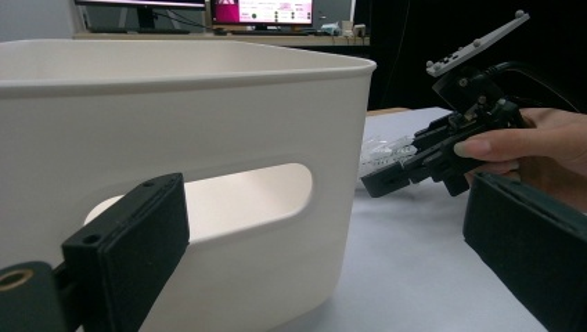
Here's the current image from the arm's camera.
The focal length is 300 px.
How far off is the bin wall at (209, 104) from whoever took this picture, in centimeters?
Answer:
10.1 centimeters or so.
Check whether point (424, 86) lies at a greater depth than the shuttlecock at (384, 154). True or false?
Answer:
true
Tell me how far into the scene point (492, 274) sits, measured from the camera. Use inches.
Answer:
Around 8.7 inches.
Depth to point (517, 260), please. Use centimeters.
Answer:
7.1 centimeters, roughly.
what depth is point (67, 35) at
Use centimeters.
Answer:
Estimated at 116.4 centimeters.
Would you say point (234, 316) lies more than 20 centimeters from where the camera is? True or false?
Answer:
false
